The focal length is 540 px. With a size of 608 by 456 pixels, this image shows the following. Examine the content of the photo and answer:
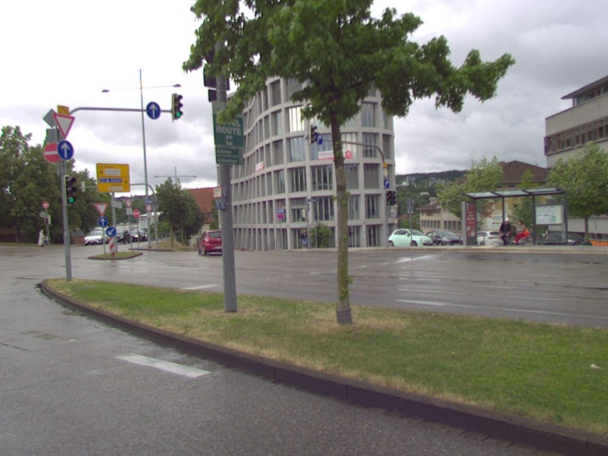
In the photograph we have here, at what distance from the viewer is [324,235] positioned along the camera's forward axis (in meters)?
55.7

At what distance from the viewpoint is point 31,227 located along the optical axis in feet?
179

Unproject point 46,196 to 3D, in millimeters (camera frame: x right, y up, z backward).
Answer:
(-28260, 3342, -58136)

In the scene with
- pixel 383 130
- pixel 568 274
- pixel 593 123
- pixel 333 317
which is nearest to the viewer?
pixel 333 317

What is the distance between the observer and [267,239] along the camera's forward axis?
73859 mm

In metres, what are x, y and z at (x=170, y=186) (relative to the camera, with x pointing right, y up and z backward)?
(-12.45, 3.78, -50.02)

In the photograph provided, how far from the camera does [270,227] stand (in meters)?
71.1

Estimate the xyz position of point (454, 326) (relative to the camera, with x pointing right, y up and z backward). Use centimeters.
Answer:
(216, -138, -794)

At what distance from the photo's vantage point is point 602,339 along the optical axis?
22.7 ft

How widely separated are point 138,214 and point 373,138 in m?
34.2

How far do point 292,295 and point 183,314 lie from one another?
4254 millimetres

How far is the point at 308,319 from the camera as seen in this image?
8.64 m

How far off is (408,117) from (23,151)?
2311 inches

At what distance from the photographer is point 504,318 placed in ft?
29.1

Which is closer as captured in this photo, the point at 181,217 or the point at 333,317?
the point at 333,317

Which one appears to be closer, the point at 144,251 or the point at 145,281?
the point at 145,281

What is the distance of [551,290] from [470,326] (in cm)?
654

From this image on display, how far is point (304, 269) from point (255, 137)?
57.7 m

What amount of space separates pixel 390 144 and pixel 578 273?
2079 inches

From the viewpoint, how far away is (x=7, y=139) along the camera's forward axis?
54.9m

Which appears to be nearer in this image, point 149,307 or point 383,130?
point 149,307

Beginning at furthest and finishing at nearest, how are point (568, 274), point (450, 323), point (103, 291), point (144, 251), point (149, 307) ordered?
point (144, 251), point (568, 274), point (103, 291), point (149, 307), point (450, 323)

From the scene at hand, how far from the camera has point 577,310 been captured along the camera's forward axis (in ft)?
33.7
